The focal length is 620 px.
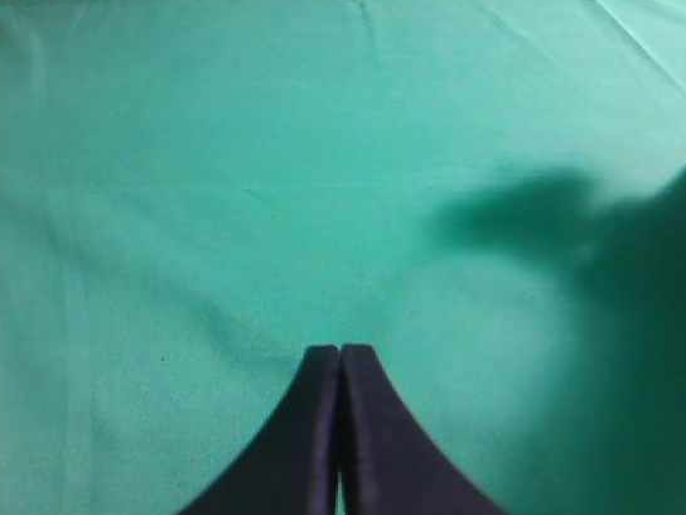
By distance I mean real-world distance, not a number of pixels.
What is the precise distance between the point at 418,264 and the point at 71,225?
184mm

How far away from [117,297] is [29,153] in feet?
0.434

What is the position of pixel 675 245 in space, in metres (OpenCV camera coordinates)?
(0.174, -0.007, 0.331)

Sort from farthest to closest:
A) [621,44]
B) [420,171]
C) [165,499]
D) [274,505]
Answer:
[621,44] → [420,171] → [165,499] → [274,505]

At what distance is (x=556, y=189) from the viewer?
0.360 m

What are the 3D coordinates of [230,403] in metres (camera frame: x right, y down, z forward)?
(-0.048, 0.061, 0.265)

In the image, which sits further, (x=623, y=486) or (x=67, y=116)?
(x=67, y=116)

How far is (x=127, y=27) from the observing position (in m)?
0.479

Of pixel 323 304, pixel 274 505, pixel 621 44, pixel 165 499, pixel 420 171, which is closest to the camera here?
pixel 274 505

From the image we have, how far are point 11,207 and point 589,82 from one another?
0.381m

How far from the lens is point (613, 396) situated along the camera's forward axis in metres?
0.275

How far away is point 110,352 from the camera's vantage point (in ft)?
0.915

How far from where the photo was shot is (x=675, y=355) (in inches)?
11.34

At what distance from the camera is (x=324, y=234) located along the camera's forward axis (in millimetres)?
330

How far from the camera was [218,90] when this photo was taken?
0.421 metres

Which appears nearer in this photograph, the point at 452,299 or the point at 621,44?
the point at 452,299

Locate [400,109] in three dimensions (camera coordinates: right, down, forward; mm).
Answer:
(38, -99, 411)

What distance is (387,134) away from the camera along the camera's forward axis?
391 mm

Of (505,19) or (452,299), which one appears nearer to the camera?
(452,299)

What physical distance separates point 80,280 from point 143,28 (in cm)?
25.9

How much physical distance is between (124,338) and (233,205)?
0.097 metres

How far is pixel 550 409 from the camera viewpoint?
0.271 meters

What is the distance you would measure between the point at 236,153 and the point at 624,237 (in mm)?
225
